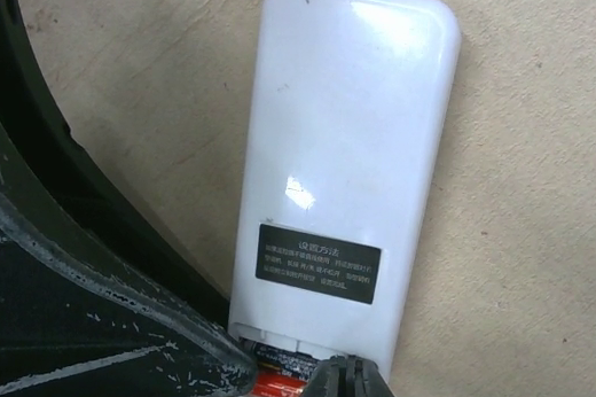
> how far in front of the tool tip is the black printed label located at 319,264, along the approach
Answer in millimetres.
Close to 22 mm.
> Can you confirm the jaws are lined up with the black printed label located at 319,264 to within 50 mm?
yep
